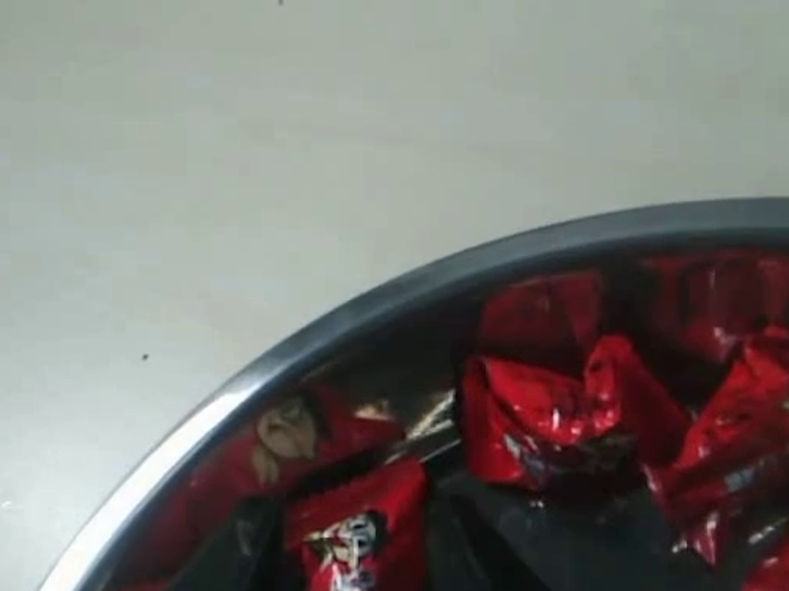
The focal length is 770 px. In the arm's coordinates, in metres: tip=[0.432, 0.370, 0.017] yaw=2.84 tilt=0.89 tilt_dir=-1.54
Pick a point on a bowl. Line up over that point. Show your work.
Bowl: at (332, 338)
Spot straight below the gripper: (393, 569)
Offset right in the picture ≈ -0.005 m
Offset up in the picture ≈ 0.037 m
Picture right, in the arm's axes = (cos(yaw), sin(yaw)) = (cos(2.84), sin(2.84)) = (-0.955, 0.297)
Picture up, in the arm's axes = (-sin(yaw), cos(yaw)) = (-0.297, -0.955)
Move = offset right × picture right + offset up × picture up = -0.005 × (-0.955, 0.297) + 0.037 × (-0.297, -0.955) = (-0.006, -0.037) m
Target = tip + move = (0.432, 0.370) + (-0.006, -0.037) = (0.426, 0.333) m
Distance to move = √((-0.006)² + (-0.037)²) = 0.037 m
Lined up before the move (within 0.02 m)? 0.037 ≥ 0.02, so no
